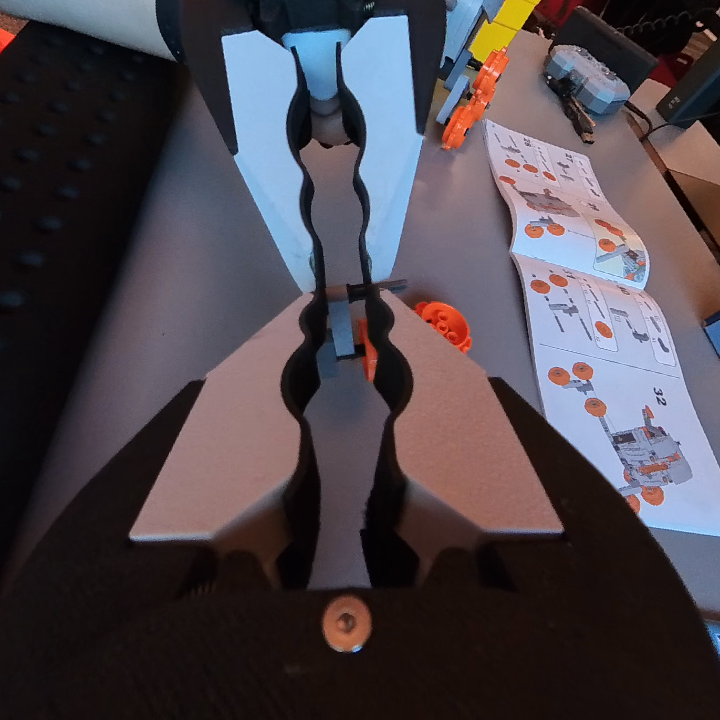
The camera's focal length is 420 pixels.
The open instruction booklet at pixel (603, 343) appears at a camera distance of 29.3cm.
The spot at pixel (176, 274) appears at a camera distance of 21.8cm.
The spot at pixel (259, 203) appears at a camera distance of 14.9cm.
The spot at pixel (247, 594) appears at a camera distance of 5.5cm.
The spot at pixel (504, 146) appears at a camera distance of 39.2cm.
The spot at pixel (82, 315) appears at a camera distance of 17.9cm.
